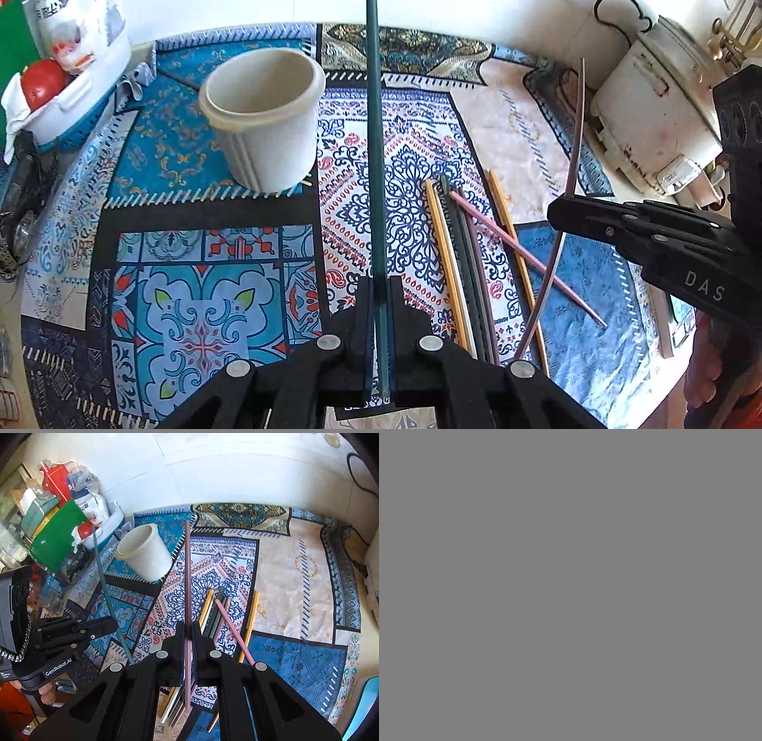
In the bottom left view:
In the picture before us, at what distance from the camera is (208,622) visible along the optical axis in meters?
0.232

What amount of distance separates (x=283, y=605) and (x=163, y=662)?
0.703 ft

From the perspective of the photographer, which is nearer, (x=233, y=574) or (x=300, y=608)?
(x=300, y=608)

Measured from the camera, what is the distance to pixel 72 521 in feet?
1.330

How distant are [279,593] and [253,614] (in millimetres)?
63

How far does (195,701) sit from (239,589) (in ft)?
0.646

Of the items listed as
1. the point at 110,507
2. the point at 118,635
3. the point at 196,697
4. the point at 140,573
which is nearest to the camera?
the point at 196,697

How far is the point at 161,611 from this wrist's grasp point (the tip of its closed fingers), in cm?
14.9

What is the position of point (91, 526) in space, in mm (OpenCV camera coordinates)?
(-316, -210, 383)

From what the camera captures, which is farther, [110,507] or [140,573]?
[110,507]

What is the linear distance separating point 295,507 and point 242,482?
13.7 centimetres

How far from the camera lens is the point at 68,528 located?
1.322ft

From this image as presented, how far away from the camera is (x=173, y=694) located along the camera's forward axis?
0.606 ft

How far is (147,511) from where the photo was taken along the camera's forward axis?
1.349ft

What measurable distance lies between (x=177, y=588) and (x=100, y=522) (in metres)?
0.338

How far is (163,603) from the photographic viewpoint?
0.914ft

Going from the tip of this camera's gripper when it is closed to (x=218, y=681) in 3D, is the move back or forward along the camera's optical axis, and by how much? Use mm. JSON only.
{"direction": "back", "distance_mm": 64}

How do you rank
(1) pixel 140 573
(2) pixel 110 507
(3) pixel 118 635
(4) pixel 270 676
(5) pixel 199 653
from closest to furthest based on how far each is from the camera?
1. (4) pixel 270 676
2. (5) pixel 199 653
3. (3) pixel 118 635
4. (1) pixel 140 573
5. (2) pixel 110 507

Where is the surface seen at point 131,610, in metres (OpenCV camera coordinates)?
(-0.117, 0.045, 0.297)

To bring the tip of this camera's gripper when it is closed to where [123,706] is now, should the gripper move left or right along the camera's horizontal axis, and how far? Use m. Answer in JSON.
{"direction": "left", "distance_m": 0.032}

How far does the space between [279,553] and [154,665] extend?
29.6cm

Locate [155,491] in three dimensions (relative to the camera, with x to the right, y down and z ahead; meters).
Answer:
(-0.088, -0.290, 0.355)

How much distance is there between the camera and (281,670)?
153 mm

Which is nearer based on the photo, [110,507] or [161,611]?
[161,611]

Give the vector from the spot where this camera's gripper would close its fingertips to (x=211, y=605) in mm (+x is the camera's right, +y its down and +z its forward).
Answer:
(44, -9, 114)

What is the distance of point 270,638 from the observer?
18.4cm

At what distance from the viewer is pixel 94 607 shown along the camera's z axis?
34.7cm
